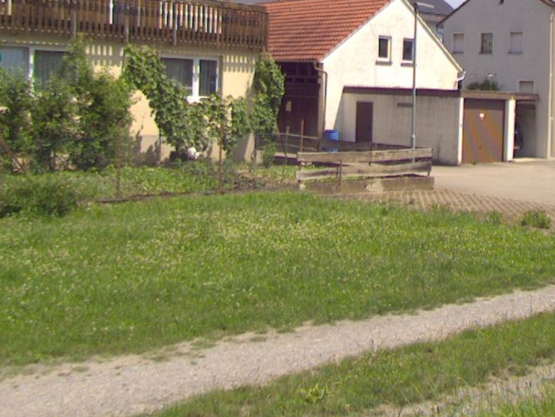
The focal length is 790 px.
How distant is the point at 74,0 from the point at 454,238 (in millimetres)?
13154

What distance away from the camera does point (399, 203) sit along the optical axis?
1361 centimetres

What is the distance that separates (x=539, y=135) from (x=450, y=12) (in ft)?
57.3

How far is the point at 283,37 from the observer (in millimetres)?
33374

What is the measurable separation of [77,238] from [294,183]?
655 cm

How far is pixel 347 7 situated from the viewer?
1295 inches

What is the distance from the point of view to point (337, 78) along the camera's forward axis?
30441mm

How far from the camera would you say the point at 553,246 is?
10.1m

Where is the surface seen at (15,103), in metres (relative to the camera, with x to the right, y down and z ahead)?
(-5.71, -2.25, 17.84)

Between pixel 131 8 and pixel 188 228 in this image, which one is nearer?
pixel 188 228

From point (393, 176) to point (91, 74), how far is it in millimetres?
7565

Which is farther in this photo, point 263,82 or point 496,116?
point 496,116

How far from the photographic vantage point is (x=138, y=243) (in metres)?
9.77

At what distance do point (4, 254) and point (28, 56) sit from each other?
38.7 ft

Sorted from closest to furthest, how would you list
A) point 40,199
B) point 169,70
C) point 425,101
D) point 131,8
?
point 40,199, point 131,8, point 169,70, point 425,101

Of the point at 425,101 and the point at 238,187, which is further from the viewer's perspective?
the point at 425,101

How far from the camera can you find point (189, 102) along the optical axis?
72.8ft

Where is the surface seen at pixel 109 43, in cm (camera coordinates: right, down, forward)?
(-434, -414, 2077)

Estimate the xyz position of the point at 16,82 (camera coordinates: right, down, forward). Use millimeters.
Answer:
(-5614, -2671, 17534)

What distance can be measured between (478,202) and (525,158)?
49.7 ft

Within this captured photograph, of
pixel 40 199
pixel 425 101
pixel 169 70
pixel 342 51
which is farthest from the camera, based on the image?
pixel 342 51

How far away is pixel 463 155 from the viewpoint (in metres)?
26.6

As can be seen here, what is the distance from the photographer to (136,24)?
20833mm
